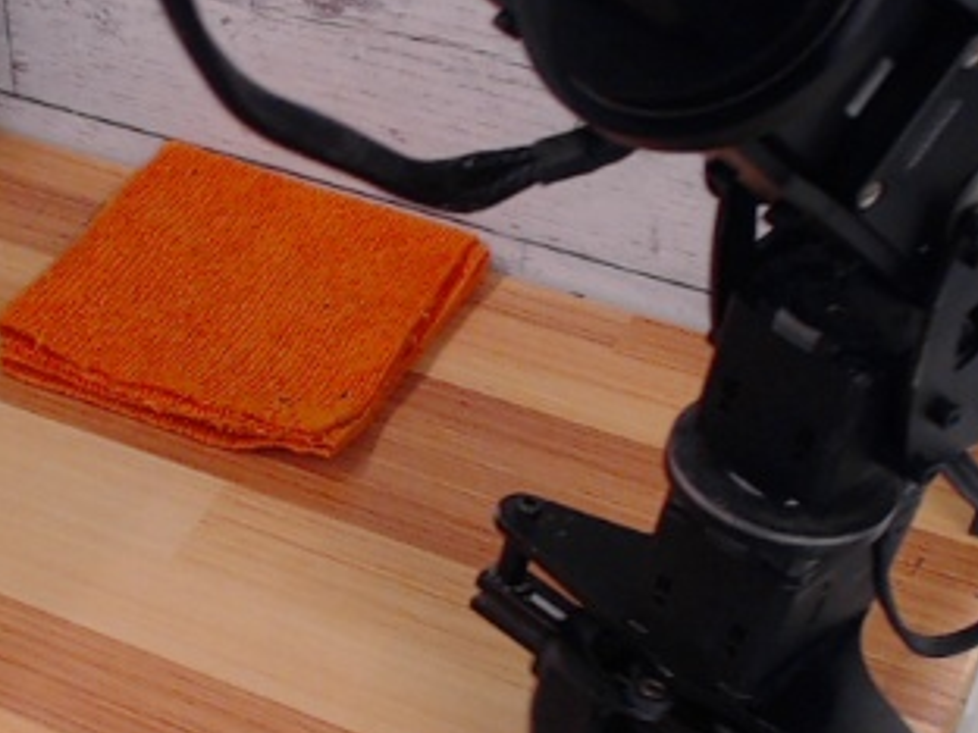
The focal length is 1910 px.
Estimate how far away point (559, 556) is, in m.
0.380
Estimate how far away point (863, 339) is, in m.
0.307
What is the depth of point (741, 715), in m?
0.353
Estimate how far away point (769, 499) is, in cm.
32.6
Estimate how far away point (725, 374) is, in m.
0.324
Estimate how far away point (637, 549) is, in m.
0.384
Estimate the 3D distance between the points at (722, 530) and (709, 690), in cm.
4.3
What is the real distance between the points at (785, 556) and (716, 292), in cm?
4.6
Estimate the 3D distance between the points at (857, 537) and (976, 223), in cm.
6.6
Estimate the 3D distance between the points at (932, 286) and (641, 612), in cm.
9.7
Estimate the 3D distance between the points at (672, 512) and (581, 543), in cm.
4.1
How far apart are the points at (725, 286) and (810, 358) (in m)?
0.024
